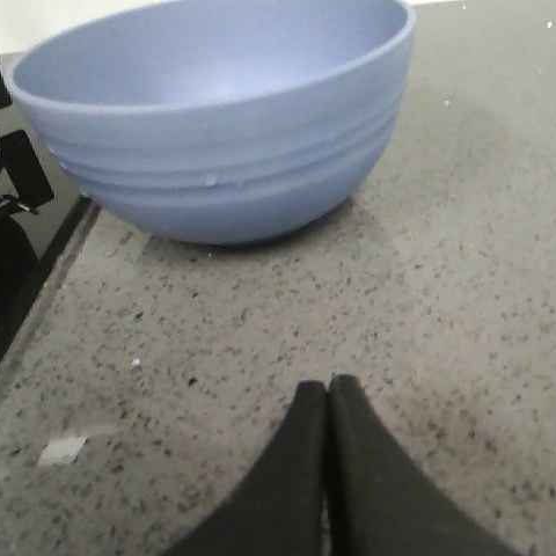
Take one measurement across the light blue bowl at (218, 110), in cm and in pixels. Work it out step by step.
True span ≈ 12.0 cm
Edges: (30, 122), (395, 122)
Span in the image = 395 - 30 = 365 px
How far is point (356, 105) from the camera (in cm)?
17.6
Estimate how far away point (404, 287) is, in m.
0.201
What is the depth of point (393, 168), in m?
0.272
